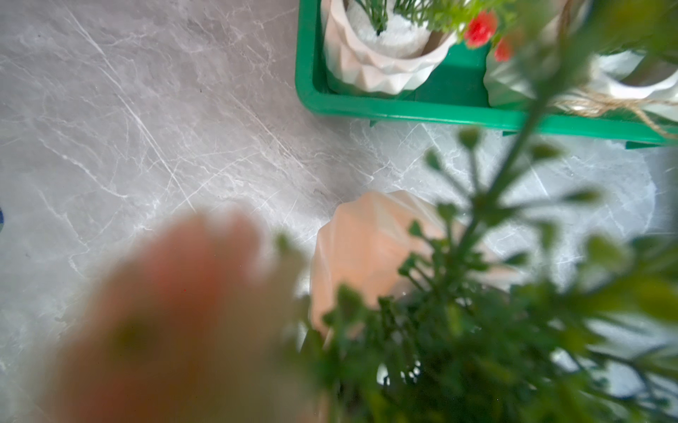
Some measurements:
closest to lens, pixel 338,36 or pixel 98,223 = pixel 338,36
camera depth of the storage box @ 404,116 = 16.0cm
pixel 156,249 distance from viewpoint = 22.6cm
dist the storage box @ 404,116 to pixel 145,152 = 22.5cm
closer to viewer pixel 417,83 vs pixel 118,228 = pixel 417,83
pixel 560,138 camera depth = 23.1cm
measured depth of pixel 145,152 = 21.5cm
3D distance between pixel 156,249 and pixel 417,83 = 26.2cm
